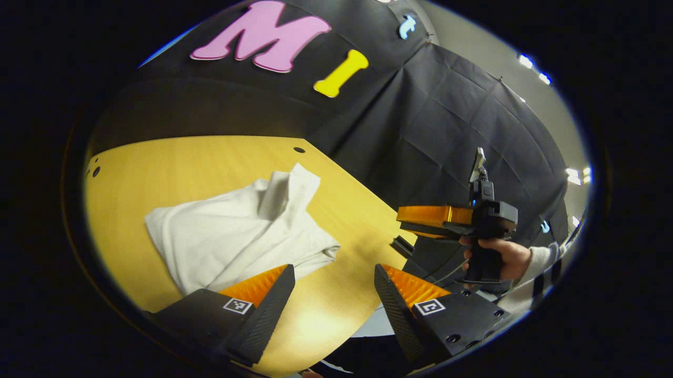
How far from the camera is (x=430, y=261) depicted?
100.0 centimetres

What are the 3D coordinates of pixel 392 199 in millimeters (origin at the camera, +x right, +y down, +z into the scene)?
(367, 54, 1049)

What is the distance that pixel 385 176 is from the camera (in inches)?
40.68

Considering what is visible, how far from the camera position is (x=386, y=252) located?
450mm

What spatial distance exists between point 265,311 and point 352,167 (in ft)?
3.25

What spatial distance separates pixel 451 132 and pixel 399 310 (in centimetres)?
111.0

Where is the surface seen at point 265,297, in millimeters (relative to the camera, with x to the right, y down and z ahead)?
(-44, 74, 78)

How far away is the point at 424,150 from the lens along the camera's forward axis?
2.947ft

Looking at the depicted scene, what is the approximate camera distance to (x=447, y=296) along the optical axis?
0.06 metres

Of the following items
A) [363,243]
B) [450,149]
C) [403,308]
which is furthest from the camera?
[450,149]

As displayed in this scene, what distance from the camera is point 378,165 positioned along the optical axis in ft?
3.40

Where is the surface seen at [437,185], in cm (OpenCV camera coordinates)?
(63.0, -5.2, 91.4)

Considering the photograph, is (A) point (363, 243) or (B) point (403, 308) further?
(A) point (363, 243)

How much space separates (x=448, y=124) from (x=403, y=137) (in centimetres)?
32.7

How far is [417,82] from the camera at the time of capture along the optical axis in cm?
76.7

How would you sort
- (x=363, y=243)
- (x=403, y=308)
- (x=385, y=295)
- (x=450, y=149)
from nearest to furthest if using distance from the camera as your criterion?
(x=403, y=308) < (x=385, y=295) < (x=363, y=243) < (x=450, y=149)

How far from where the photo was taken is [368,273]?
1.155 ft

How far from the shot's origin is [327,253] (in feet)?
1.08

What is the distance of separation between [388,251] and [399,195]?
0.65m

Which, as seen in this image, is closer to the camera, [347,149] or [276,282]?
[276,282]

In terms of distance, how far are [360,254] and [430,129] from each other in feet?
3.02

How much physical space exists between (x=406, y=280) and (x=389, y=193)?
995 millimetres

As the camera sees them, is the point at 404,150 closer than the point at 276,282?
No
